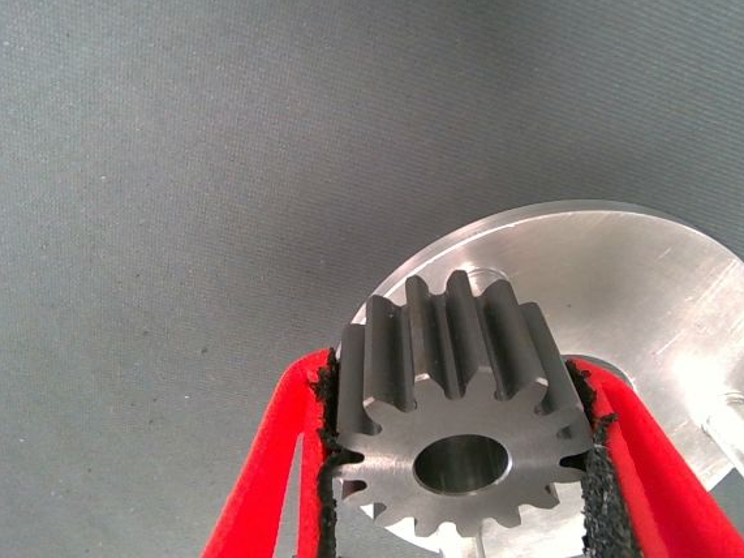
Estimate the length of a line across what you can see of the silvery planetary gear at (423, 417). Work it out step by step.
Physical size ≈ 3.7 cm
Edge pixels: (336, 427), (580, 402)
Apparent size = √((580 - 336)² + (427 - 402)²) = 245 px
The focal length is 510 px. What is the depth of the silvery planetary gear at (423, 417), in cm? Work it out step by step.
Distance = focal length · physical size / apparent size = 510 · 3.7 / 245 = 7.7 cm
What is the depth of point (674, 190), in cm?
13.0
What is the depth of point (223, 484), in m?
0.164
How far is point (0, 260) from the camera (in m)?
0.125
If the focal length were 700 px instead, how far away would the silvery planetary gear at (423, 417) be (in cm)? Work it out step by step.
Distance = focal length · physical size / apparent size = 700 · 3.7 / 245 = 10.6 cm
